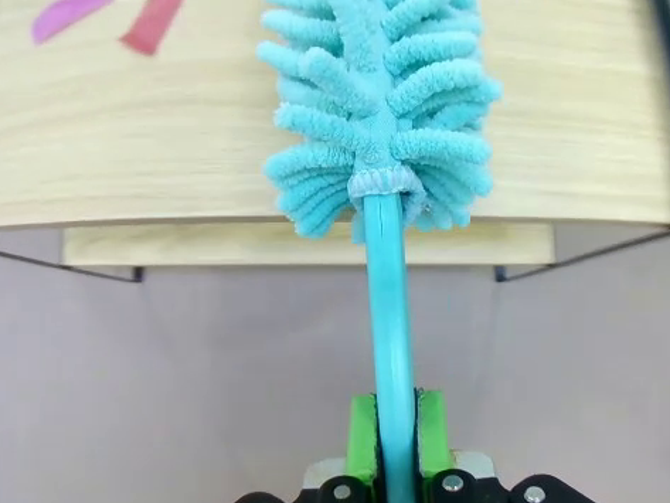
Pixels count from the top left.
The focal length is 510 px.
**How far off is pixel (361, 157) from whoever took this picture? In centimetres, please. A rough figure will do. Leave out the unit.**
13

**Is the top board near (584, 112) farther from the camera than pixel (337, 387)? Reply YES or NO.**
NO.

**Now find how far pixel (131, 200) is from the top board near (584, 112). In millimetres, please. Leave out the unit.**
201

